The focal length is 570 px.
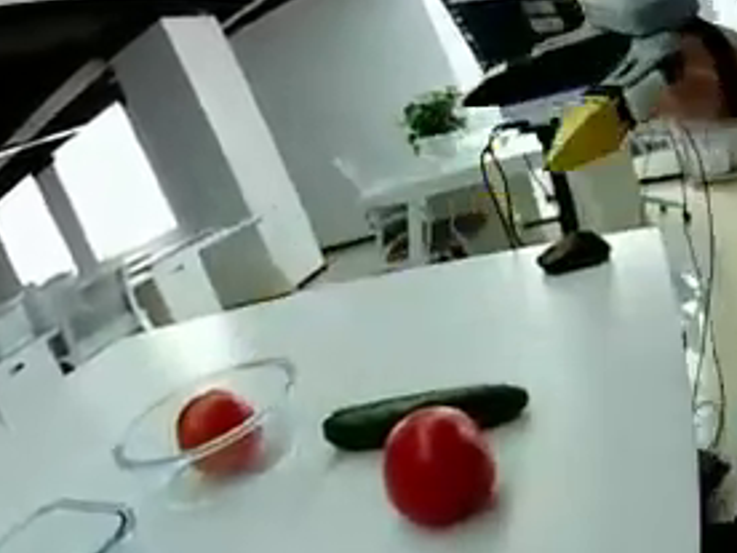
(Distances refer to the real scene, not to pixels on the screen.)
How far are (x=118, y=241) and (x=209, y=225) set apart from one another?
1697 millimetres

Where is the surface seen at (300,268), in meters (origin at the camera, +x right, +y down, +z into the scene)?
(-0.540, -0.066, 4.527)

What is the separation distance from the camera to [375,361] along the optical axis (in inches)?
22.87

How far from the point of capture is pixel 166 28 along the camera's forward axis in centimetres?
386.7

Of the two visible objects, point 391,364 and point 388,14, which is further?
point 388,14

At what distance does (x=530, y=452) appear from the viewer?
0.35m

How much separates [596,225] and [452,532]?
103.19 inches

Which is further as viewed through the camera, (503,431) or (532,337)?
(532,337)

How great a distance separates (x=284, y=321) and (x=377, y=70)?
4189mm

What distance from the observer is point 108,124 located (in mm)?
5172

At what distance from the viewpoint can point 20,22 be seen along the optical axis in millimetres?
2975

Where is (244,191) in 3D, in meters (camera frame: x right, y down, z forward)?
(-0.905, -0.662, 4.175)

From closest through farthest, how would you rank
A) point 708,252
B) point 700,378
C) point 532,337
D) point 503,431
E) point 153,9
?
point 503,431 → point 532,337 → point 700,378 → point 708,252 → point 153,9

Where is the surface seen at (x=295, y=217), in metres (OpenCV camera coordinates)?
(-0.582, -0.485, 4.589)

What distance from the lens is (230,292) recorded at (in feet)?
14.82

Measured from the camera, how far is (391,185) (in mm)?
2395

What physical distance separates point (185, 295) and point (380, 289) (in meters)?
2.55

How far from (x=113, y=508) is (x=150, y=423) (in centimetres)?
14.4

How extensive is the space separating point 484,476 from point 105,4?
416.4cm

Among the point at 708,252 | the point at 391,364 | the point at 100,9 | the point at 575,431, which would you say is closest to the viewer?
the point at 575,431

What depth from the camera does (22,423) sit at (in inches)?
35.57

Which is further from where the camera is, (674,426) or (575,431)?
(575,431)

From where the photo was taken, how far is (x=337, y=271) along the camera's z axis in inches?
174.13
